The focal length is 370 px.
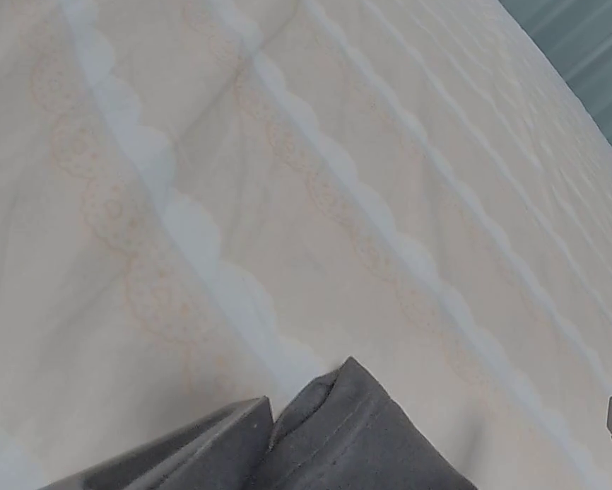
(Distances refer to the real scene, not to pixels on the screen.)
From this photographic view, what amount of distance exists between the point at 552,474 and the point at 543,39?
4.394 ft

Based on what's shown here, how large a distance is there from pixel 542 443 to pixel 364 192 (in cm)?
14.6

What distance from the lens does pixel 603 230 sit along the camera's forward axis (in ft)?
1.059

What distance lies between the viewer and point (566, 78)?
0.949 m

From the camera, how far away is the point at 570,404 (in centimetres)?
15.8

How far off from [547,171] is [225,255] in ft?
1.066

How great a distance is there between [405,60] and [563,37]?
3.738 feet

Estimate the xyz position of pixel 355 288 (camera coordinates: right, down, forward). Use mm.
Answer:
(18, 16, 137)

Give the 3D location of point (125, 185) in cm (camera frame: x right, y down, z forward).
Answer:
(-5.7, -1.7, 11.5)

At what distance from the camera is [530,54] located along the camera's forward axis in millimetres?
604

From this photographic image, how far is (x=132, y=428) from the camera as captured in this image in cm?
8.7

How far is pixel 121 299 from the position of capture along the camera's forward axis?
0.100 metres

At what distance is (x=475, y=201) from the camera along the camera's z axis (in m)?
0.206

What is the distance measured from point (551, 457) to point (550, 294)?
0.350ft

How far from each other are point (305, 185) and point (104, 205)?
7.3 cm

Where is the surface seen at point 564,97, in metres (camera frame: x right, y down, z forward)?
(0.514, -0.312, 0.594)

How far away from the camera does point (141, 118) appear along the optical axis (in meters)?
0.128

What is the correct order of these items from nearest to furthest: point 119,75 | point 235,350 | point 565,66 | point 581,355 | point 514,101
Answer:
point 235,350
point 119,75
point 581,355
point 514,101
point 565,66

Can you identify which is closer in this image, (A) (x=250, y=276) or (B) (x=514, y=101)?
(A) (x=250, y=276)

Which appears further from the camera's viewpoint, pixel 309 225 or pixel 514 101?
pixel 514 101

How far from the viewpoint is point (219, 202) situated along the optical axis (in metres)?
0.128

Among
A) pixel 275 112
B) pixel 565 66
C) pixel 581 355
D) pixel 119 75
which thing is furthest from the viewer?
pixel 565 66

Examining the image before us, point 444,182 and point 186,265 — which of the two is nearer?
point 186,265
